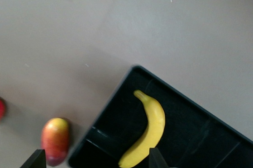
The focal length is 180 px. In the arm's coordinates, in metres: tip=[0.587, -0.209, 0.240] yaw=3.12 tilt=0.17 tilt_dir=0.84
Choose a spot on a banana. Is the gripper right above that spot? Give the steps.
Banana: at (146, 132)
Spot straight below the gripper: (116, 89)
Offset right in the image: about 0.067 m
Offset up in the image: about -0.093 m
Image right, in the arm's axes = (cos(yaw), sin(yaw)) = (cos(3.12), sin(3.12)) = (-1.000, 0.022)
Image up, in the arm's axes = (-sin(yaw), cos(yaw)) = (-0.022, -1.000)
Move = offset right * image right + offset up * image up = 0.067 * (-1.000, 0.022) + (-0.093) * (-0.022, -1.000) = (-0.065, 0.094) m
Goal = tip + move = (0.587, -0.209) + (-0.065, 0.094) = (0.522, -0.115) m
Distance to move = sqrt((-0.065)^2 + 0.094^2) = 0.114 m
Lined up (within 0.02 m)? 0.114 >= 0.02, so no
